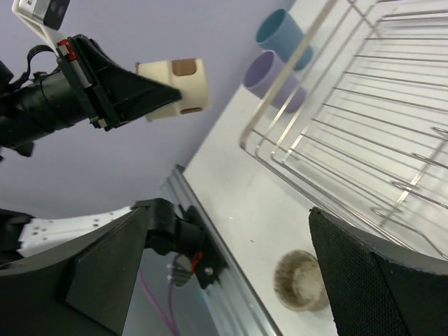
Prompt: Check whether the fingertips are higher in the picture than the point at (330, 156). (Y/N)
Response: N

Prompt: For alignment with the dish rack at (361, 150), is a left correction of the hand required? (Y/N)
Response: N

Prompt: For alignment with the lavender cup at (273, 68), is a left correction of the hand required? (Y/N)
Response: N

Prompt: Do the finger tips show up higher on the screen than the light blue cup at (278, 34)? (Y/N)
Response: N

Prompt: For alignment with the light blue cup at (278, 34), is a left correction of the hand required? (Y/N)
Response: N

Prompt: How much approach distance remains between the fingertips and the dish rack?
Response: Around 19.0 cm

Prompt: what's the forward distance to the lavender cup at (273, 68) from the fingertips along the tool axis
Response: Around 34.0 cm

